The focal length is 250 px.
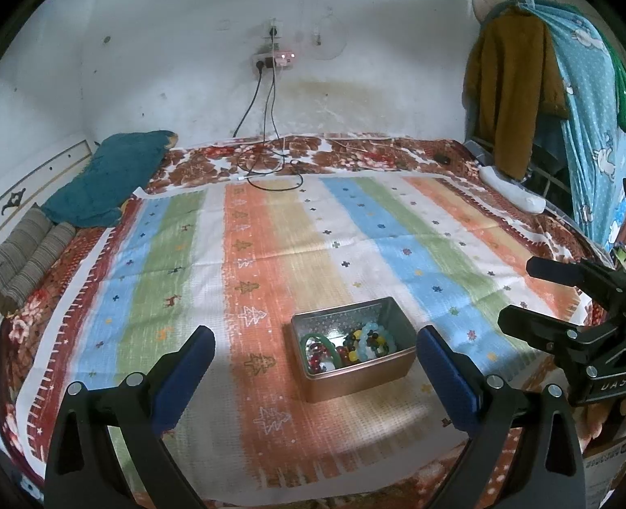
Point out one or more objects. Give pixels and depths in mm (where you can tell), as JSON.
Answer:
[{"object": "beaded bracelets", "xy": [370, 341]}, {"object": "teal pillow", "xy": [111, 174], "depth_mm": 625}, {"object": "green bangle", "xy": [317, 343]}, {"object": "wall socket", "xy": [274, 58], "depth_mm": 795}, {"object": "tin box", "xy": [353, 357], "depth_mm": 306}, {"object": "striped cloth", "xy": [270, 256], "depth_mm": 486}]

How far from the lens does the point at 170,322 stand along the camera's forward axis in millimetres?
336

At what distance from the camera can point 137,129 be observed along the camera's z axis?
85.0 cm

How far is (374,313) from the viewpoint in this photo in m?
0.34

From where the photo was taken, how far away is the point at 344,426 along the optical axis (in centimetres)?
23.2

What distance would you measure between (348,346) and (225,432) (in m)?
0.20

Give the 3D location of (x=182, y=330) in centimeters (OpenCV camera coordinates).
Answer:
(-19.7, 11.3, 32.7)

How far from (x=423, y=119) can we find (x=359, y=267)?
45.02 inches

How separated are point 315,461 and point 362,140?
119.6cm

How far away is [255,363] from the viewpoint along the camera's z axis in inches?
11.69

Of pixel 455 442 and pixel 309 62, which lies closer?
pixel 455 442

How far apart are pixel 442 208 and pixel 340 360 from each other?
636 millimetres

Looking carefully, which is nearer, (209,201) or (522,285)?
(522,285)

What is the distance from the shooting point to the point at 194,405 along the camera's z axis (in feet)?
0.77

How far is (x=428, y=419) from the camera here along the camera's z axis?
226mm

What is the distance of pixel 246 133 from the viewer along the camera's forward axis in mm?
1023

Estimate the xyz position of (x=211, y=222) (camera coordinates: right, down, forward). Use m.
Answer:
(-0.250, -0.079, 0.578)

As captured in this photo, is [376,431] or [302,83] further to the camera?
[302,83]
